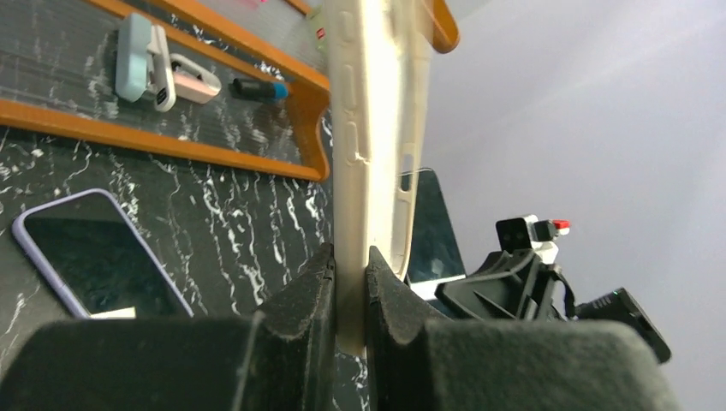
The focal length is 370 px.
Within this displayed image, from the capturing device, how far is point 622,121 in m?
0.623

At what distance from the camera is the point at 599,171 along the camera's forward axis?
0.638 m

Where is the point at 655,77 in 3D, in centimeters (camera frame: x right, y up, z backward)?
(49.2, 21.7, -60.2)

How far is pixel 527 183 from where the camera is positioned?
2.290ft

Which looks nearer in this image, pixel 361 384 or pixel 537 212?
pixel 361 384

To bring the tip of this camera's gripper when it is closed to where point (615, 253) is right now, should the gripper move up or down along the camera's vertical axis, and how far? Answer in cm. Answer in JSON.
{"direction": "down", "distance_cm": 5.8}

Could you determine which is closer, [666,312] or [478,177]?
[666,312]

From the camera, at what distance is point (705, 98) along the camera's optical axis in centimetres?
56.8

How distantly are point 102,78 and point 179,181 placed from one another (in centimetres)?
12.7

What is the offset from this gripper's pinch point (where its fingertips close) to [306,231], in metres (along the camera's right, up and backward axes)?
(-0.074, -0.017, -0.418)

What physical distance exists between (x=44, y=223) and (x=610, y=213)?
29.88 inches

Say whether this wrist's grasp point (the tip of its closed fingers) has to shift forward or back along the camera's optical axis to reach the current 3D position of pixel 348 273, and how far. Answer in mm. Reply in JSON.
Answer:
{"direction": "back", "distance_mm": 31}

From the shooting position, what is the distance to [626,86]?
0.622 meters

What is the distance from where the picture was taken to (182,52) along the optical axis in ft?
1.570

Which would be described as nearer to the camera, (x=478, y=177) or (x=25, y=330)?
(x=25, y=330)

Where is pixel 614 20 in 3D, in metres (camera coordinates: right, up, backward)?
(0.448, 0.328, -0.635)

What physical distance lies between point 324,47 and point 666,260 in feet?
2.040

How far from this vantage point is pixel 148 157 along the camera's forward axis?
0.392 metres

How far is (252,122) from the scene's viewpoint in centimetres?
55.7

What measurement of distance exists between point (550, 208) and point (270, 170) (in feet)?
1.651

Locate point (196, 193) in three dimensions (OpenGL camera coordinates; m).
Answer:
(-0.184, 0.017, -0.425)

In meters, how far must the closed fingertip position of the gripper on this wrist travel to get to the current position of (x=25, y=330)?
0.262

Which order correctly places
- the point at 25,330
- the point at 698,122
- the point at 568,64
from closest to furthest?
the point at 25,330, the point at 698,122, the point at 568,64

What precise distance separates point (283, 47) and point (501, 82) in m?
0.494

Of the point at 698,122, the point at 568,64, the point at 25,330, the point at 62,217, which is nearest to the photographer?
the point at 25,330

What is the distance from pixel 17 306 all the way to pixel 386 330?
1.029 feet

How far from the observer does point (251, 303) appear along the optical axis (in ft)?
1.406
